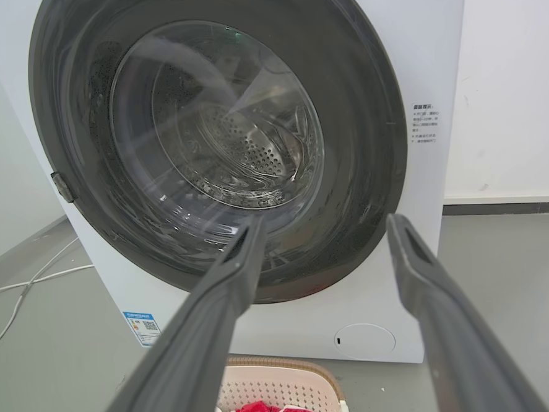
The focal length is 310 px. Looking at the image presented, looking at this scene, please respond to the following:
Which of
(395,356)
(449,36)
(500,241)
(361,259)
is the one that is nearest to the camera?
(449,36)

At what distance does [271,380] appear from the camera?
0.527 meters

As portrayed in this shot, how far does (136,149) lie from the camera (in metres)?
0.494

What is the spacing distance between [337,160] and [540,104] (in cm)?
83.2

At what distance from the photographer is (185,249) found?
52.7cm

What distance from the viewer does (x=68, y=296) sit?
3.449 feet

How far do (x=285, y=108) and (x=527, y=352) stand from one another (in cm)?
69.1

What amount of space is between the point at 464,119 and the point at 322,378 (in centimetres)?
82.1

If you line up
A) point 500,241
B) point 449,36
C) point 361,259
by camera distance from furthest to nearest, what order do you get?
1. point 500,241
2. point 361,259
3. point 449,36

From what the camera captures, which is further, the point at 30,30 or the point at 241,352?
the point at 241,352

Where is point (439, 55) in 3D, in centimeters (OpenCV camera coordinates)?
(18.1, -16.7, 30.9)

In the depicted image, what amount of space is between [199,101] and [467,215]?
3.241 feet

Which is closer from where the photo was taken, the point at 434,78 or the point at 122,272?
the point at 434,78

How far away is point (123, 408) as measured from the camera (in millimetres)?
59

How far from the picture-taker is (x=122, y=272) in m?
0.623

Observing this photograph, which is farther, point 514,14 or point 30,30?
point 514,14

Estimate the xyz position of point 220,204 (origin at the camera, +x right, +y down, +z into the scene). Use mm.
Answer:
(-91, -2, 537)

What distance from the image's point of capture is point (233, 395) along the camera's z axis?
0.559m

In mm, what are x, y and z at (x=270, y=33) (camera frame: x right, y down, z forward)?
(-4, -186, 330)

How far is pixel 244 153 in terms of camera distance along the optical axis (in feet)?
1.610

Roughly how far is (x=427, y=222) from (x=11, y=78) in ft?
2.042

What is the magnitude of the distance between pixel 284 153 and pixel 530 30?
79.7 centimetres

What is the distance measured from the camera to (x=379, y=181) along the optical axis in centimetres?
35.4
